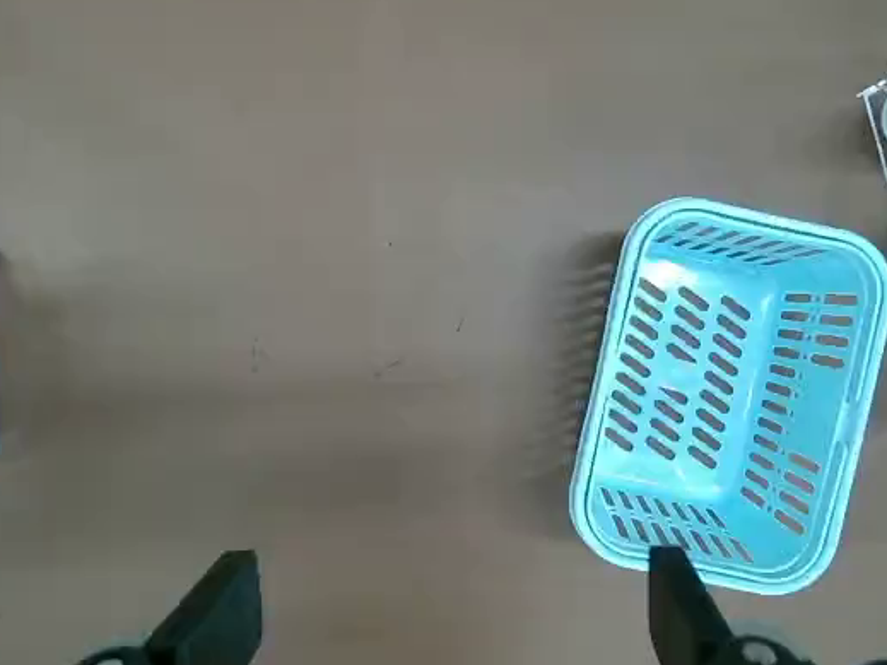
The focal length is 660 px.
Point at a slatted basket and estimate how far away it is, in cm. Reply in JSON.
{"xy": [732, 395], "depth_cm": 62.6}
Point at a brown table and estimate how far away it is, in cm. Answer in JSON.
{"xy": [342, 300], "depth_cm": 61.7}
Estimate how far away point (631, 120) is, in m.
0.61
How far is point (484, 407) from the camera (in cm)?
62.3
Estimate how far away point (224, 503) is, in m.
0.63
